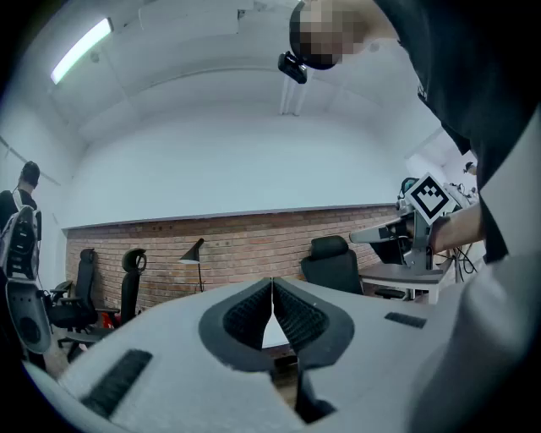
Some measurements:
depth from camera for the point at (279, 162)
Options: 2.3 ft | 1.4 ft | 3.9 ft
3.9 ft
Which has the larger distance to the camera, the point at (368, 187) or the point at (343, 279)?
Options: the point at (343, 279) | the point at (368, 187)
the point at (368, 187)
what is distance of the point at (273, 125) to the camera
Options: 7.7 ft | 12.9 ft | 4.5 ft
4.5 ft
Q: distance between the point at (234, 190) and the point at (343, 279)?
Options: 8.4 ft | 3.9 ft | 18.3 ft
3.9 ft
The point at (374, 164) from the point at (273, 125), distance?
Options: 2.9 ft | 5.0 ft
5.0 ft
